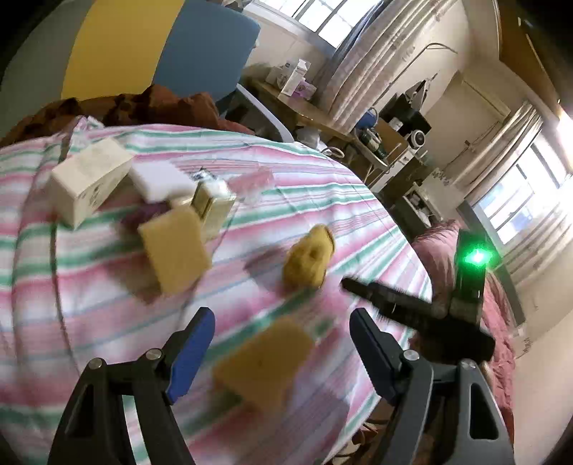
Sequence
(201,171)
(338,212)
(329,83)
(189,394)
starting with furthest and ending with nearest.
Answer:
(329,83)
(338,212)
(201,171)
(189,394)

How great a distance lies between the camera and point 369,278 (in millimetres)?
380

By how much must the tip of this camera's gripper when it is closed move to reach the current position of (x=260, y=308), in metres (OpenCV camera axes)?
(-0.022, 0.030, 0.102)

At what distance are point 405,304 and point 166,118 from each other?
21.42 inches

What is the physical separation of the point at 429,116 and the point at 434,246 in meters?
2.48

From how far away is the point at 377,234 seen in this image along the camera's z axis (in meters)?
0.52

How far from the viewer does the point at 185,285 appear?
7.18 inches

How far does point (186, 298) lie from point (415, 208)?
9.162 feet

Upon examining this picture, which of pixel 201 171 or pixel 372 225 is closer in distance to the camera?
pixel 201 171

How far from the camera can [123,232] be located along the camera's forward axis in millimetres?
190

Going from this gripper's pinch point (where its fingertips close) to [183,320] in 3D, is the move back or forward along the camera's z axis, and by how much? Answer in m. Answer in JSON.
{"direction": "forward", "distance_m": 0.047}

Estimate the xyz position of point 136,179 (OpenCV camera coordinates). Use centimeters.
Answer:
(-16.3, -7.9, 19.9)

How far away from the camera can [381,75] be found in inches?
42.83

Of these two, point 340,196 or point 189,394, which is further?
point 340,196

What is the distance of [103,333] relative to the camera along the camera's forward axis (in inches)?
5.05

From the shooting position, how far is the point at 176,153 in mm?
302

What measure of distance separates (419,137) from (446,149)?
1.960 ft

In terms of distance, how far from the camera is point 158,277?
16.4 centimetres

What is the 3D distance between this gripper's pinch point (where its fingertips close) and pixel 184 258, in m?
0.10

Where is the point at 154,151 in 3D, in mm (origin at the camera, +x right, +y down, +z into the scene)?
(-201, -156, 280)

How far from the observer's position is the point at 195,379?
5.94 inches

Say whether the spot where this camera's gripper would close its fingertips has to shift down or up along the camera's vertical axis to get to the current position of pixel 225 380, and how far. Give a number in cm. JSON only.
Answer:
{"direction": "down", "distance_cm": 5.9}

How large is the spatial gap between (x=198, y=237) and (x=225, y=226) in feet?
0.30

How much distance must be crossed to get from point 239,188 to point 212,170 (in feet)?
0.26

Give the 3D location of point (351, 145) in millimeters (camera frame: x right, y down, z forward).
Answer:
(563, -845, 1575)

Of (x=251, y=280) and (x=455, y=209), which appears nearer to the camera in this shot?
(x=251, y=280)

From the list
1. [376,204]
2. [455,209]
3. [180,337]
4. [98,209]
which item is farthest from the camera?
[455,209]
